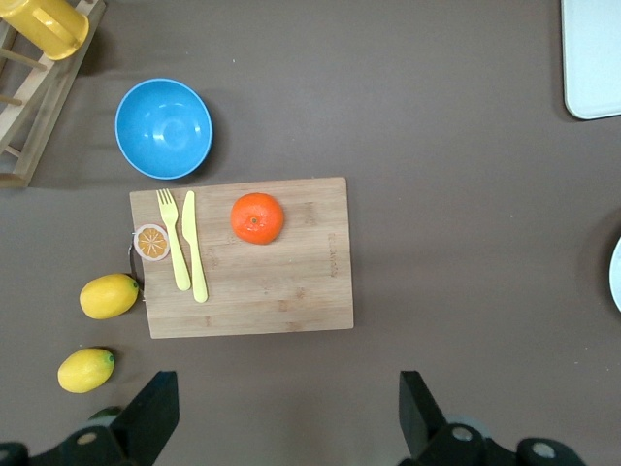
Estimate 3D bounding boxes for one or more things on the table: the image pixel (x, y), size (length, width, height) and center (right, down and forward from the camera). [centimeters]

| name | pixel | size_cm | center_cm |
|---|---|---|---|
| blue bowl | [164, 129] | [13.0, 12.9, 5.1] | [-20.5, -14.8, 54.6] |
| yellow lemon | [112, 295] | [7.6, 6.1, 5.5] | [-30.5, 9.4, 58.3] |

